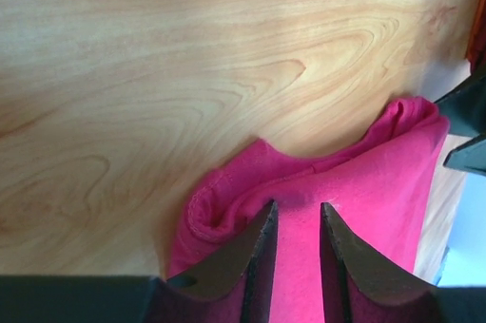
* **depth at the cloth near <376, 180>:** 205 mm.
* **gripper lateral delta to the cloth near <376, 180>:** Right: 43 mm.
